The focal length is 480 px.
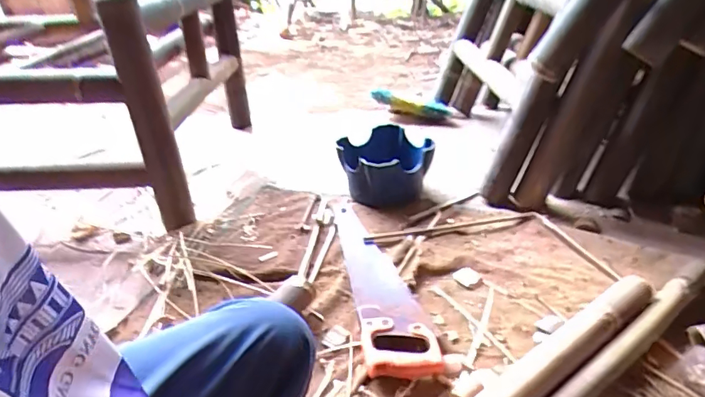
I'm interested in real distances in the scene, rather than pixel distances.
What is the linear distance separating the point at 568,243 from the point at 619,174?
227mm

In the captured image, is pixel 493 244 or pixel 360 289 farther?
pixel 493 244

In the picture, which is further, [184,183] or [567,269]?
[184,183]

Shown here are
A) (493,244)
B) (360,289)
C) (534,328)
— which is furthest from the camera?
(493,244)

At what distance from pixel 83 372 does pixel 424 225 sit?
0.81 m

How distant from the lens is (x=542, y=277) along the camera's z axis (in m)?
0.86

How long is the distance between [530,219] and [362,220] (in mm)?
356

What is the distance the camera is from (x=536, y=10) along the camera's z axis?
3.933 ft

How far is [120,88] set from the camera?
2.986 feet

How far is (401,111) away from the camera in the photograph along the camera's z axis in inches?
57.62

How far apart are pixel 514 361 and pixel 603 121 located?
56.0 cm

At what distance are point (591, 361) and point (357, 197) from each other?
0.59 metres

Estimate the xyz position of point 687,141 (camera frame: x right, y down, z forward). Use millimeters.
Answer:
(706, -121, 1008)

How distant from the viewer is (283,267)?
2.946 feet

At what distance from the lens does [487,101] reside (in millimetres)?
1604

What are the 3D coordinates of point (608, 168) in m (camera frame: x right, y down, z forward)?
(0.559, -0.065, 1.042)

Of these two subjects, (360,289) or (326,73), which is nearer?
(360,289)

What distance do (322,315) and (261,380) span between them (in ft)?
1.28

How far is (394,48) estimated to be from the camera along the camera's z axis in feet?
8.24

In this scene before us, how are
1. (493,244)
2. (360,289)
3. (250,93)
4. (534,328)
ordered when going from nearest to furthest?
(534,328)
(360,289)
(493,244)
(250,93)

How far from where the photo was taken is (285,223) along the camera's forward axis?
104.7 cm

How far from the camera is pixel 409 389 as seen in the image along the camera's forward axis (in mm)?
683

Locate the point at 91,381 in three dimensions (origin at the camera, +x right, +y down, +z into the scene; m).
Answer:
(-0.130, 0.091, 0.238)
